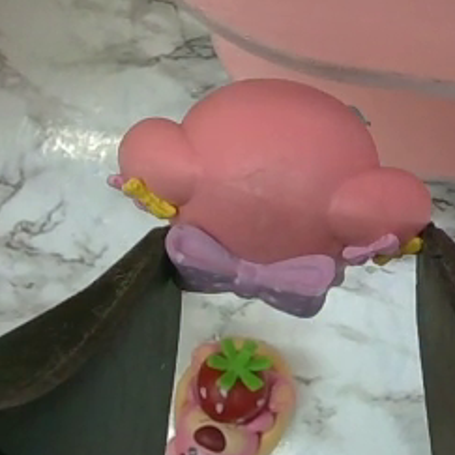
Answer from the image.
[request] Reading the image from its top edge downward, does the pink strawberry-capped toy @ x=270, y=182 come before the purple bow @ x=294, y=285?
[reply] Yes.
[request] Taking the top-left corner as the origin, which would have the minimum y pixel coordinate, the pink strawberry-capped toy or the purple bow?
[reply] The pink strawberry-capped toy.
